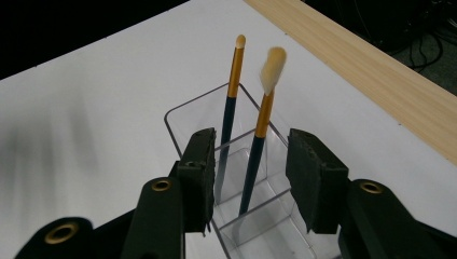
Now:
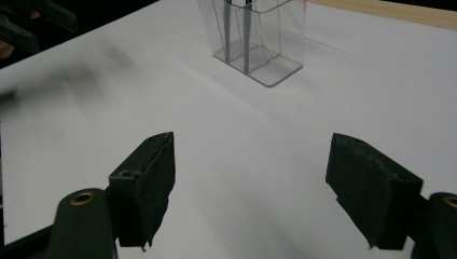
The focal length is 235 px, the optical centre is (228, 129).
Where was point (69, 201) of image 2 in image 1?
on the gripper
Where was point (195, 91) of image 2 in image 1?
hidden
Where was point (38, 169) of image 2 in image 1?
out of view
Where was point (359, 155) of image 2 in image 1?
on the gripper
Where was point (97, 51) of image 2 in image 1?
[71, 92]
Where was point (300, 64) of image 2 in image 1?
out of view
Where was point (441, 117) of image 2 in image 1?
out of view
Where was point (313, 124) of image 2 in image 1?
out of view
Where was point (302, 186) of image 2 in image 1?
out of view
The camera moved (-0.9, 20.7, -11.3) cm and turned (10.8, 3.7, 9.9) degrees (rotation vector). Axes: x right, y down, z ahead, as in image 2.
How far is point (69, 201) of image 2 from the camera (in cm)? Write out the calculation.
Match in image 1: it moves with the camera, so can't triangulate
Depth ≈ 6.2 cm
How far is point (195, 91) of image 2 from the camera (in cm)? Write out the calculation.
Match in image 1: hidden, so can't triangulate
Depth ≈ 29.8 cm
